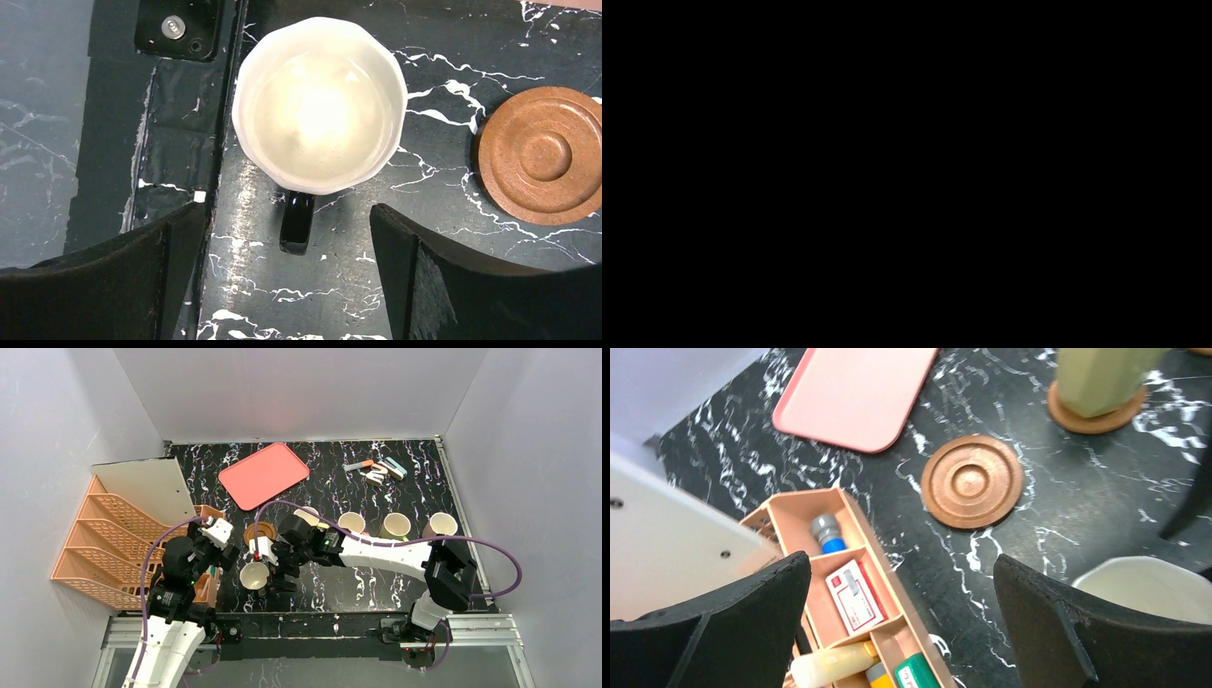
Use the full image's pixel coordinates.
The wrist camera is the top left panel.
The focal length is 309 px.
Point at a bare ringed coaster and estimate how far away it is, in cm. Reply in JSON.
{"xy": [543, 152], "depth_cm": 24.4}
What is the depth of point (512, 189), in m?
0.24
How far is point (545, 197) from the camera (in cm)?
24.0
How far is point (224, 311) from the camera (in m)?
0.26
